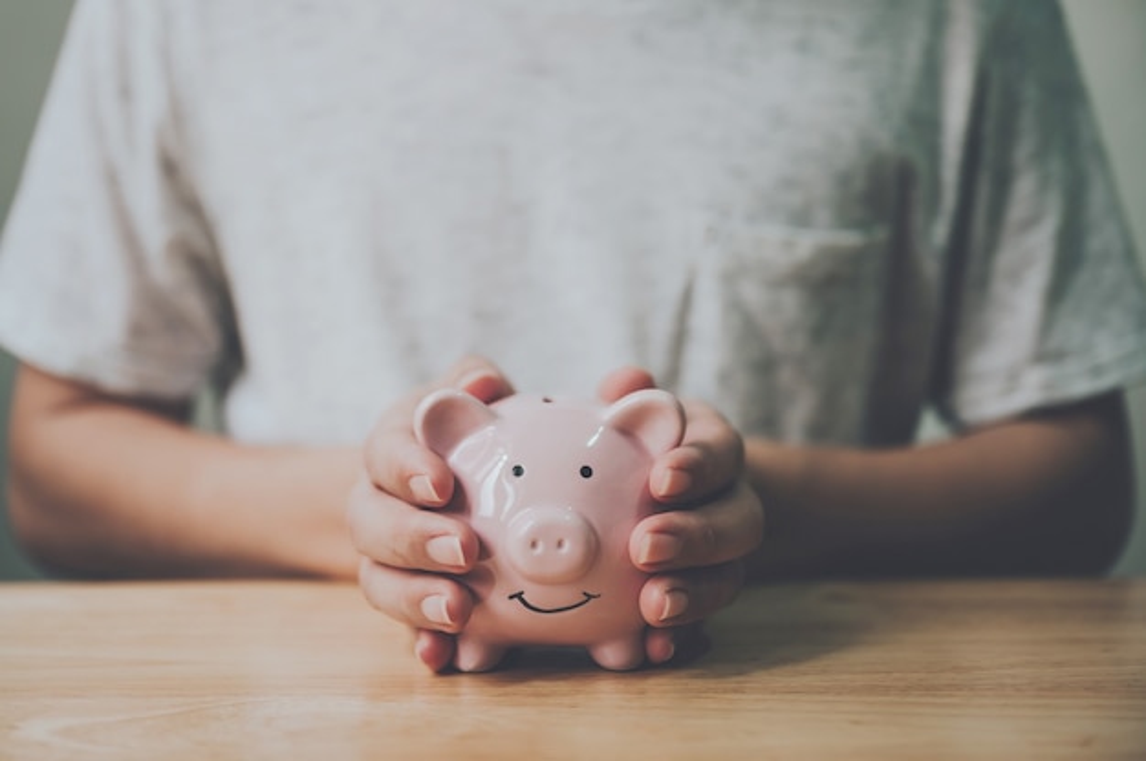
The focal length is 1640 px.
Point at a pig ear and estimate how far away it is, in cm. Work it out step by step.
Pixel: (449, 419)
Endpoints: (414, 430), (489, 408)
Size in the image = √((489 - 414)² + (430 - 408)²) = 78 px
Actual size ≈ 2.5 cm
Depth = focal length × actual size / size in the image = 1640 × 2.5 / 78 = 52.6 cm
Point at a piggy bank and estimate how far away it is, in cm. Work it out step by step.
Pixel: (553, 514)
Endpoints: (546, 397), (557, 643)
Size in the image = √((557 - 546)² + (643 - 397)²) = 246 px
Actual size ≈ 7.6 cm
Depth = focal length × actual size / size in the image = 1640 × 7.6 / 246 = 50.7 cm
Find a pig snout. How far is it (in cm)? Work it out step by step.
Pixel: (551, 544)
Endpoints: (508, 536), (595, 553)
Size in the image = √((595 - 508)² + (553 - 536)²) = 89 px
Actual size ≈ 2.7 cm
Depth = focal length × actual size / size in the image = 1640 × 2.7 / 89 = 49.8 cm
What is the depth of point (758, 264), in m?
0.744
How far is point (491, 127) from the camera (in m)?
0.742
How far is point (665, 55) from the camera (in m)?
0.749
